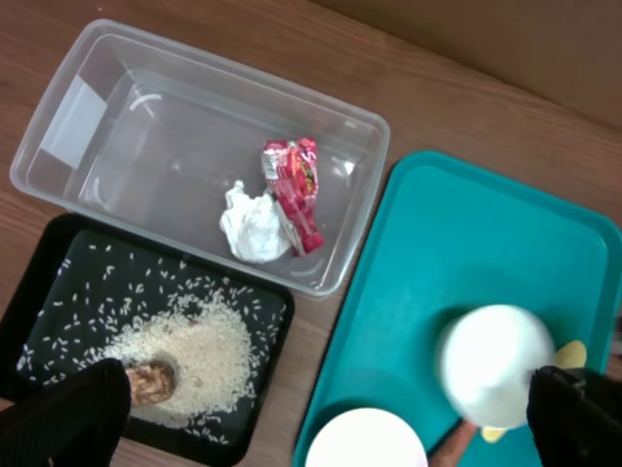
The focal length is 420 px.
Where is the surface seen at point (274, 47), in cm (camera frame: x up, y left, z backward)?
(23.5, 4.6, -53.4)

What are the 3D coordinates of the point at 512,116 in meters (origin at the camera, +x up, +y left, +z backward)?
(0.151, -0.260, -0.529)

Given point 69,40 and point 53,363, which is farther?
point 69,40

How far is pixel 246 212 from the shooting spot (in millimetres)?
456

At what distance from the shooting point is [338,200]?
1.621 ft

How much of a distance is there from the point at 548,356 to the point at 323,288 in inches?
10.01

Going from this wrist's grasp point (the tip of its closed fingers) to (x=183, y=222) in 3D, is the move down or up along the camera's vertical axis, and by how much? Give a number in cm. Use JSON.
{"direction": "up", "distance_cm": 4.6}

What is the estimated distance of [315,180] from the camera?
1.570 ft

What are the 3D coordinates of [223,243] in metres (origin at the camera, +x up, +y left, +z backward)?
(-0.011, 0.097, -0.477)

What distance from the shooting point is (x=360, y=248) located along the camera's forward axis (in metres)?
0.489

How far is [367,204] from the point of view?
0.397 m

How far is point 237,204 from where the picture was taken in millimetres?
457

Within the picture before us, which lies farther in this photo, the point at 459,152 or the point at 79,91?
the point at 459,152

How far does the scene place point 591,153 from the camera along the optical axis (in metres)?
0.524

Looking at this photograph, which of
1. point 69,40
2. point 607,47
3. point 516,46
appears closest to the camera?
point 607,47

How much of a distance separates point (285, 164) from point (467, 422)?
13.69 inches

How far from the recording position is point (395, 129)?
1.702 ft

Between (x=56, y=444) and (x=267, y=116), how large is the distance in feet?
1.467

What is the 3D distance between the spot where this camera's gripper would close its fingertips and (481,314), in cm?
38.2

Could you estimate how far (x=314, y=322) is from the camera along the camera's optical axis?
18.62 inches

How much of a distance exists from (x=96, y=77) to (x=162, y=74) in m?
0.067

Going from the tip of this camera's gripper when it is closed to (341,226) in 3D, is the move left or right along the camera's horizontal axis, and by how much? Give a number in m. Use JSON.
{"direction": "right", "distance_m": 0.032}

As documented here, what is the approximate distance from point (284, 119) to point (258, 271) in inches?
7.61

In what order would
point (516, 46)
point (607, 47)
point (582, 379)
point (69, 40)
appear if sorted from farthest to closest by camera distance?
1. point (69, 40)
2. point (516, 46)
3. point (607, 47)
4. point (582, 379)

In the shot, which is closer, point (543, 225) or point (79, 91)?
point (79, 91)

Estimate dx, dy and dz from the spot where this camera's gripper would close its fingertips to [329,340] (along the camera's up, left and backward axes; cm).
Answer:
(-8.5, -1.8, -37.5)

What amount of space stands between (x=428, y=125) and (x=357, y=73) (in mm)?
112
